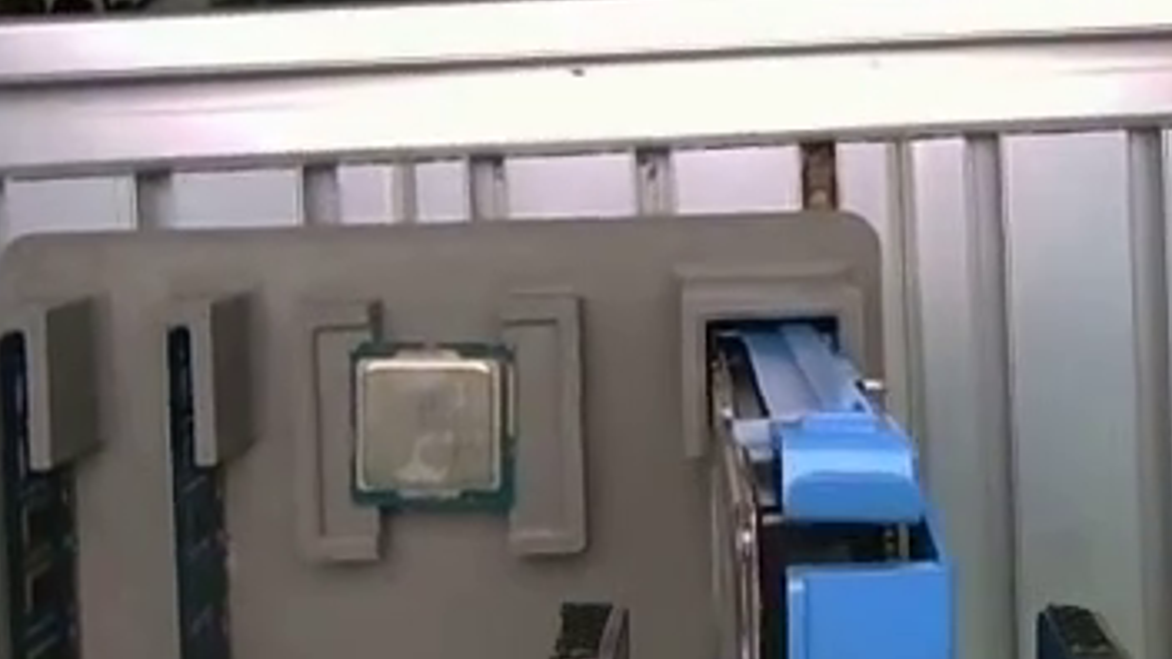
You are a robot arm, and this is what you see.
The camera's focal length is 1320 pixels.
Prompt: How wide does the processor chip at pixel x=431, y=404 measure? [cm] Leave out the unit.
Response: 3.4

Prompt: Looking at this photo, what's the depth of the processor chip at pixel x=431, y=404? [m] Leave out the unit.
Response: 0.295

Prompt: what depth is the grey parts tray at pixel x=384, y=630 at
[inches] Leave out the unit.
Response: 12.1

